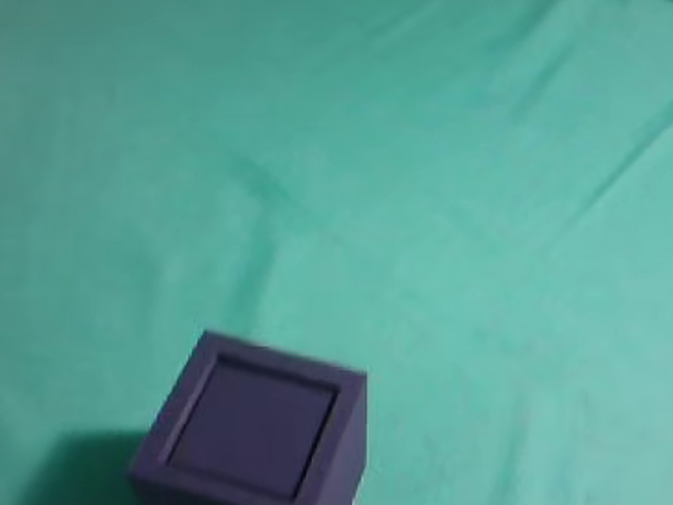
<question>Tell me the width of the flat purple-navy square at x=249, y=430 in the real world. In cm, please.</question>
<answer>5.6 cm</answer>
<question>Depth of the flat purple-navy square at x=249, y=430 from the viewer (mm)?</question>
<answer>384 mm</answer>
